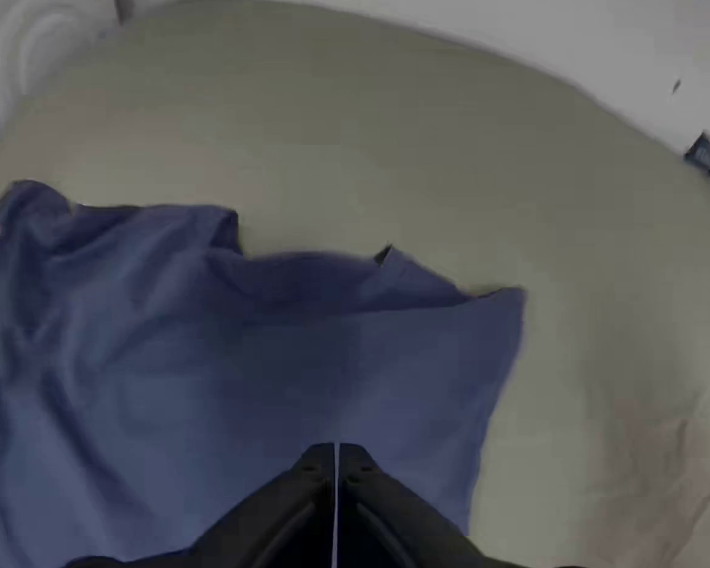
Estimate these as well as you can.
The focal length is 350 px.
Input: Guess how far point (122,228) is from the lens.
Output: 26.5cm
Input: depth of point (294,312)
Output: 26.5cm
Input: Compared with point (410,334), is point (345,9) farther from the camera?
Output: yes
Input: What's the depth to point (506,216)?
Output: 36.5cm
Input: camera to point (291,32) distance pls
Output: 52.8cm
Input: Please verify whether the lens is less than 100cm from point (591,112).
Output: yes
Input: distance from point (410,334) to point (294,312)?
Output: 9.3cm
